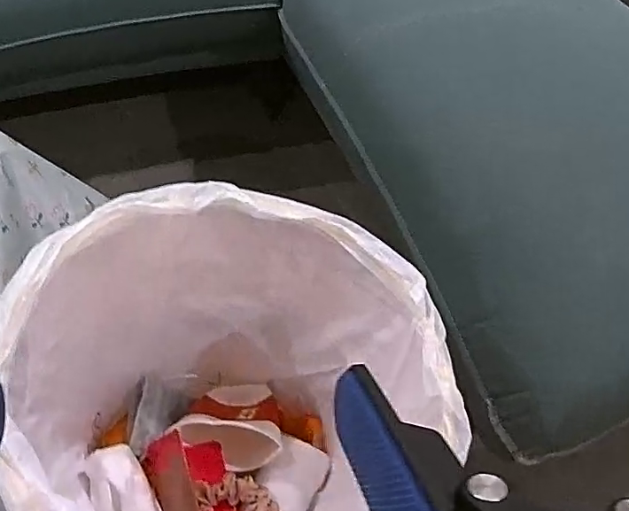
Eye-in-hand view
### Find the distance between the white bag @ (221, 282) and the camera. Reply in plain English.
The camera is separated from the white bag @ (221, 282) by 38.5 centimeters.

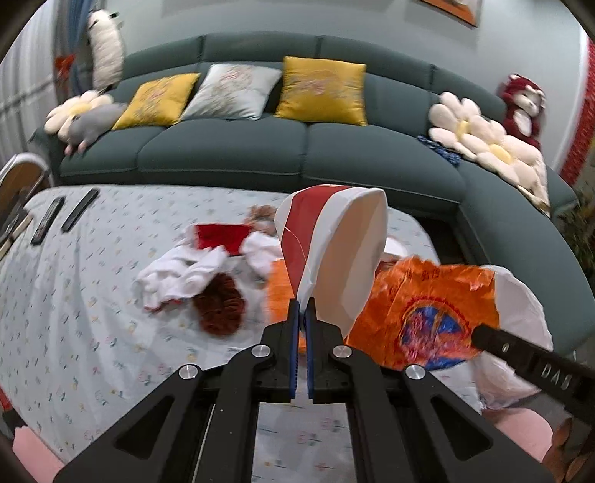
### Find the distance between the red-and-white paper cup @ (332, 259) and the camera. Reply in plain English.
The camera is separated from the red-and-white paper cup @ (332, 259) by 12.9 centimeters.

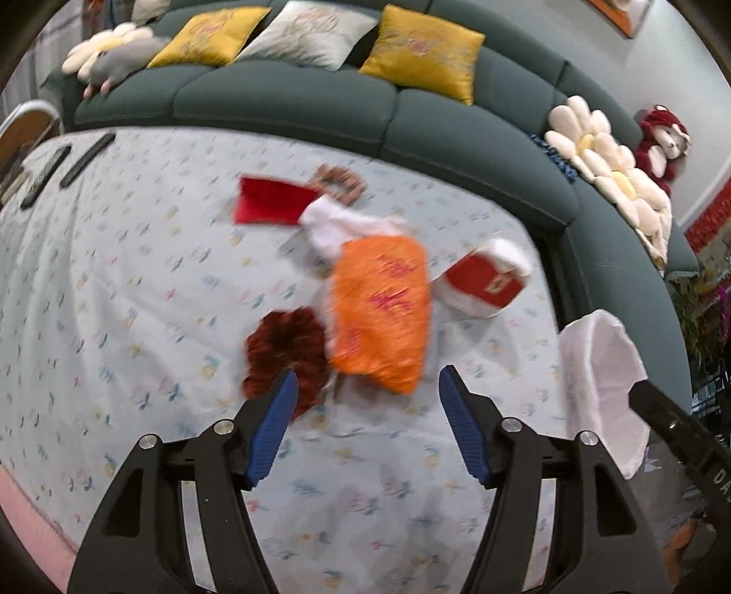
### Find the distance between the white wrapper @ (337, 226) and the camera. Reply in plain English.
The camera is separated from the white wrapper @ (337, 226) by 26.2 centimeters.

